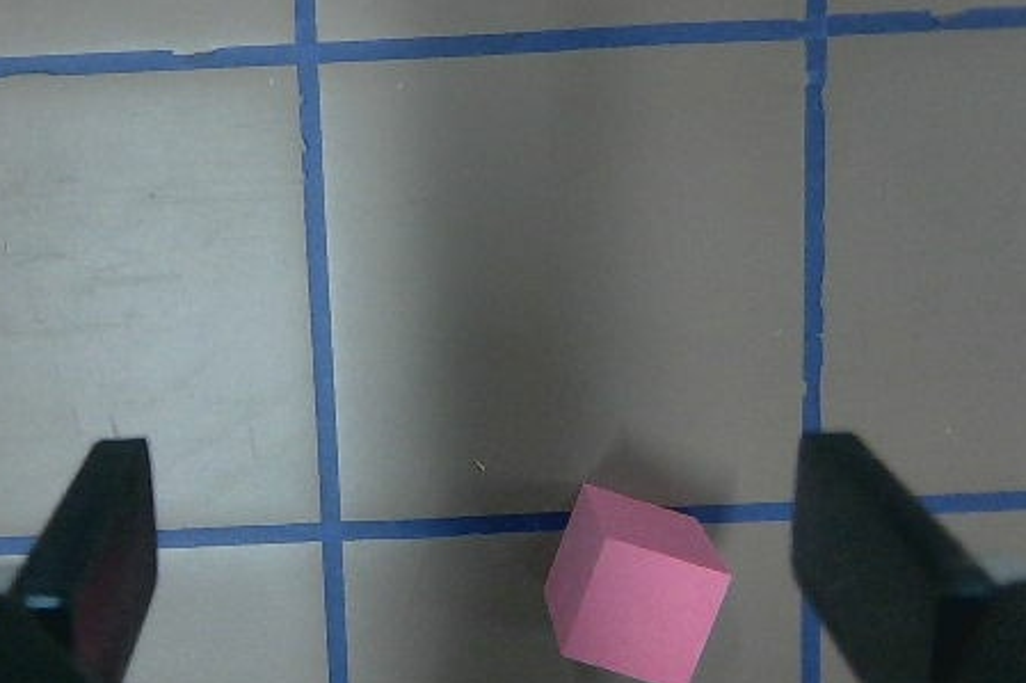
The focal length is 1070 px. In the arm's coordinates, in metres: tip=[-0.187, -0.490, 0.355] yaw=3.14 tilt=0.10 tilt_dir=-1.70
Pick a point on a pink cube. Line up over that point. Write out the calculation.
Pink cube: pixel (638, 583)
Where the gripper would land: (427, 200)
Error right in the picture ≈ 0.090 m
Error up in the picture ≈ -0.164 m
Picture right, in the arm's axes = (cos(yaw), sin(yaw)) = (cos(3.14), sin(3.14)) = (-1.000, 0.002)
Picture up, in the arm's axes = (-sin(yaw), cos(yaw)) = (-0.002, -1.000)
Move = error right * picture right + error up * picture up = 0.090 * (-1.000, 0.002) + (-0.164) * (-0.002, -1.000) = (-0.090, 0.164) m
New position = tip + move = (-0.187, -0.490) + (-0.090, 0.164) = (-0.277, -0.326) m
Length of the move = sqrt((-0.090)^2 + 0.164^2) = 0.187 m
Lined up already (within 0.02 m)? 0.187 >= 0.02, so no
